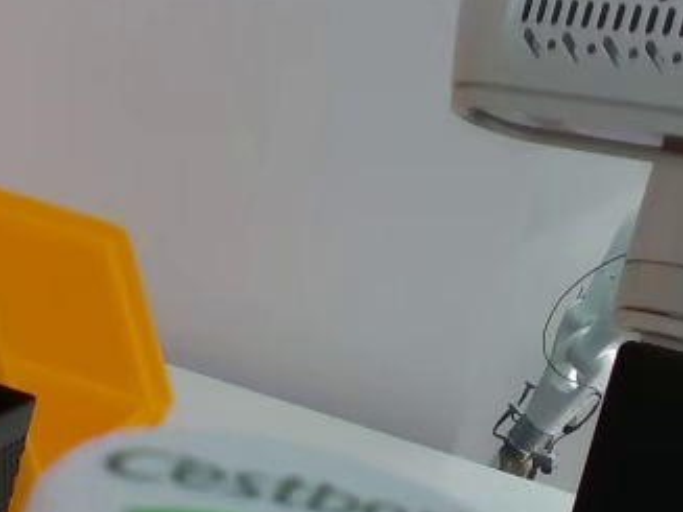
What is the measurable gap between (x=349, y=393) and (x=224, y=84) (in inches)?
8.26

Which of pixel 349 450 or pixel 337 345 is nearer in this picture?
pixel 349 450

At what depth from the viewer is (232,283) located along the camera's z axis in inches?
31.90

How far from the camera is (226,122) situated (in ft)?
2.617

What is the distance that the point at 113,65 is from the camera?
2.624 ft

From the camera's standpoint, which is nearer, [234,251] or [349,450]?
[349,450]

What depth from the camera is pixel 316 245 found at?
31.56 inches

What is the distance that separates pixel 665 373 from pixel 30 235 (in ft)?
0.970

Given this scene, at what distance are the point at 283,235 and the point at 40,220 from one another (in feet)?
1.087

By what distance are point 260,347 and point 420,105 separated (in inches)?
7.24

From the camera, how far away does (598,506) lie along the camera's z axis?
253 millimetres

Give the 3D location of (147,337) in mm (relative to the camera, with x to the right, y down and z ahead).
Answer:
(-75, 31, 489)

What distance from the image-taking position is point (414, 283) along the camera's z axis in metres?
0.799

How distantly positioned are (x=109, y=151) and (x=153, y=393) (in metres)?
0.351

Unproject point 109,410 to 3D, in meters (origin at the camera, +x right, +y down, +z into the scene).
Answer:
(-0.088, 0.059, 0.481)

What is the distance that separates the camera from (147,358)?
48.8cm

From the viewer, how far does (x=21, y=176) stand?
2.675ft

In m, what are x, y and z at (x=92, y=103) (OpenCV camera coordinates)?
(-0.155, -0.095, 0.804)

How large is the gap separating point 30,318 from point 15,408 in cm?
20.0

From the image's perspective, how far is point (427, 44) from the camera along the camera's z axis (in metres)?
0.778
